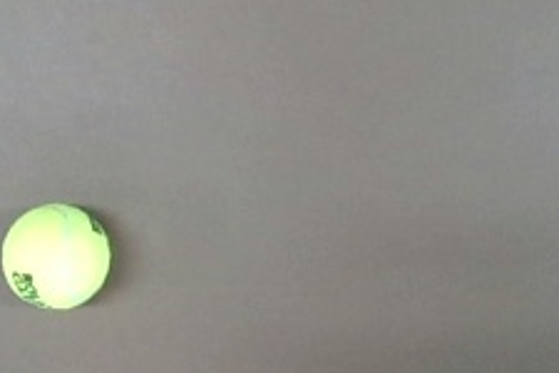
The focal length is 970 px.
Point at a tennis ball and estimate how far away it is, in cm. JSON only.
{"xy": [58, 249], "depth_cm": 59.3}
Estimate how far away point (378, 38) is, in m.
0.636
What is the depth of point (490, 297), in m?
0.647
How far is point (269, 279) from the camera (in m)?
0.650
